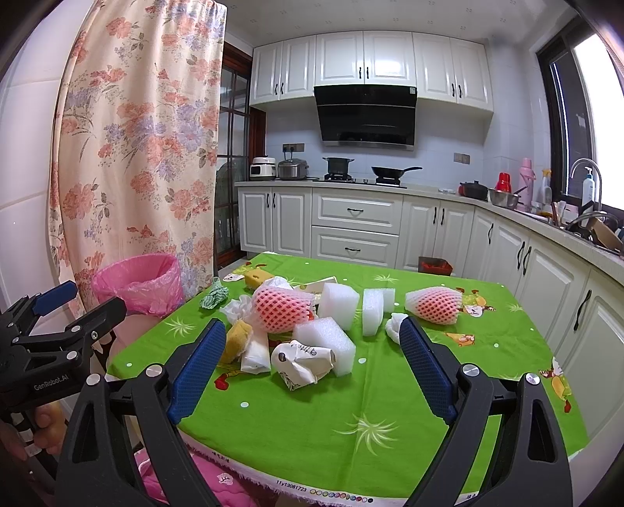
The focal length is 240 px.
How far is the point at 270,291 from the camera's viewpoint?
0.36m

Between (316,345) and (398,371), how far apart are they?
0.13 metres

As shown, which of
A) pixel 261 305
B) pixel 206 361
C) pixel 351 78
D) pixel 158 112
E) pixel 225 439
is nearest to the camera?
pixel 206 361

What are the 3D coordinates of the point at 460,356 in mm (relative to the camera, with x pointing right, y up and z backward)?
(247, -166, -326)

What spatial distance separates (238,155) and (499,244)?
8.114ft

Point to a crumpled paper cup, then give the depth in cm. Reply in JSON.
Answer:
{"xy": [302, 363], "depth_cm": 28.9}

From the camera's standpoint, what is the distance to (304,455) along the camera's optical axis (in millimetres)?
196

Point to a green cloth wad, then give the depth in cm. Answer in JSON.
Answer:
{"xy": [215, 296], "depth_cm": 46.9}

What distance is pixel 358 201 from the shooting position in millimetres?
1816

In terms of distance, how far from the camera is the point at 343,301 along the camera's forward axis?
0.39 metres

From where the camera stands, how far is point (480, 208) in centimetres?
138.9

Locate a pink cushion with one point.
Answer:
(218, 480)

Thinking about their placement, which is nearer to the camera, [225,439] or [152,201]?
[225,439]

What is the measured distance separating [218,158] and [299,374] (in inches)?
91.67

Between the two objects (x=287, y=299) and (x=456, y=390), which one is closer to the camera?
(x=456, y=390)

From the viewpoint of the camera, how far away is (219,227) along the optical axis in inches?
90.85

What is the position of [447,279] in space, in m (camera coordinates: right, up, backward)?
(0.381, -0.062, -0.611)

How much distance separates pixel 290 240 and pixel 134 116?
1703 mm

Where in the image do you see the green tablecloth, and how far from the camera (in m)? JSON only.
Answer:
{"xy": [312, 421], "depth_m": 0.241}

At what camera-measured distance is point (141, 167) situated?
54.4 centimetres

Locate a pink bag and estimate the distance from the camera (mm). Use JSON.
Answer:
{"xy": [139, 287], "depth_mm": 373}

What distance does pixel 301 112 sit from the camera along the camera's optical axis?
223.5cm
